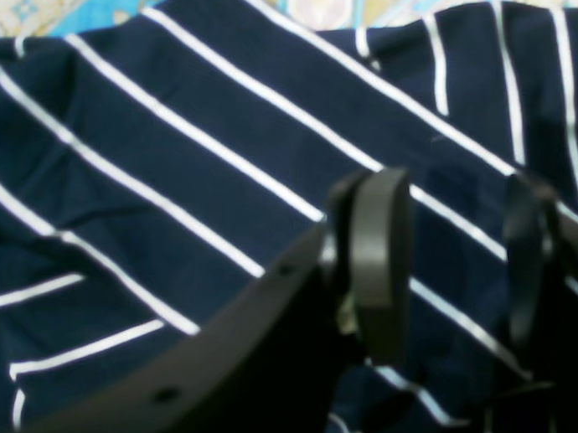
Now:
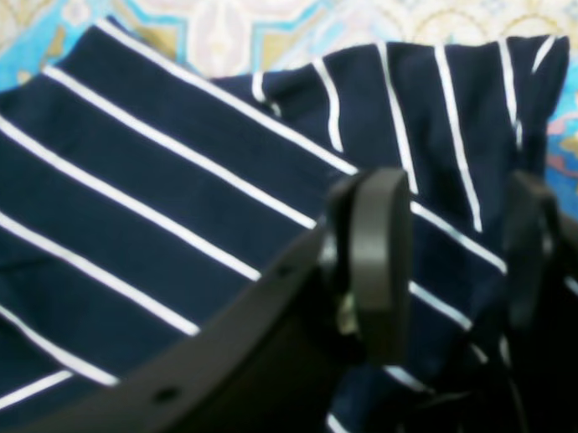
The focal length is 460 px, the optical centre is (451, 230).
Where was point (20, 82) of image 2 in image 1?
[117, 22]
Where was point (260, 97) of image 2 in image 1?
[365, 53]
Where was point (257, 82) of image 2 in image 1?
[360, 37]
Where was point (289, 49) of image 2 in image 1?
[393, 5]
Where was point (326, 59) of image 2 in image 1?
[437, 15]
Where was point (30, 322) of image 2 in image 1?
[128, 269]
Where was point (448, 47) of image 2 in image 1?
[569, 10]
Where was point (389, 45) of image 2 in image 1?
[505, 5]
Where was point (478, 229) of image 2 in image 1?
out of view
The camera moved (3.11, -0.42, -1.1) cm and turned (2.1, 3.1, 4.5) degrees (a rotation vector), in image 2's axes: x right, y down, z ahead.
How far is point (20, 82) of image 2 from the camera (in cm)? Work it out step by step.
Same point in image 1: (117, 22)
Lens distortion: too large to triangulate
Estimated depth ≈ 19.3 cm
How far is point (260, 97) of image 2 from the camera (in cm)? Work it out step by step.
Same point in image 1: (365, 53)
Lens distortion: small
Without the rotation = (365, 53) rotated by (-2.1, -3.1, -4.5) degrees = (327, 78)
Parallax in x = 327 − 260 = 67 px
Pixels from centre = 327 − 451 = -124 px
Depth = (focal length × move right − pixels from centre × move ahead) ÷ parallax = (460 × 3.11 − (-124) × (-1.1)) ÷ 67 = (1430.6 − 136.4) ÷ 67 = 1294.2 ÷ 67 = 19.3 cm
